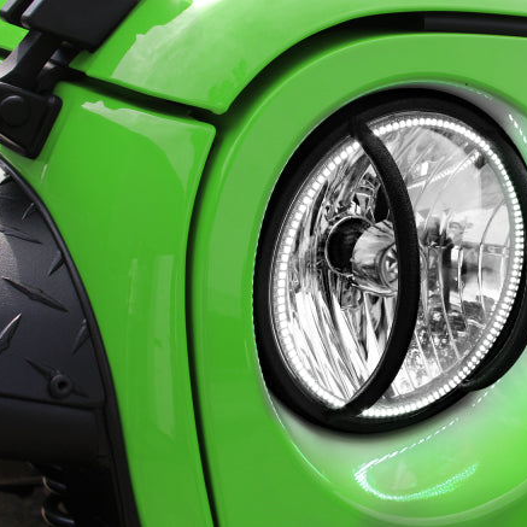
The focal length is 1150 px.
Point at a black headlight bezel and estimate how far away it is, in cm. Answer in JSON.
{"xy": [408, 274], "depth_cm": 62.8}
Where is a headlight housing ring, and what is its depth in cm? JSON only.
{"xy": [397, 263], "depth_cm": 65.0}
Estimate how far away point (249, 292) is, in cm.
59.1
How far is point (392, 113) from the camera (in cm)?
64.1
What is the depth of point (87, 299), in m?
0.590
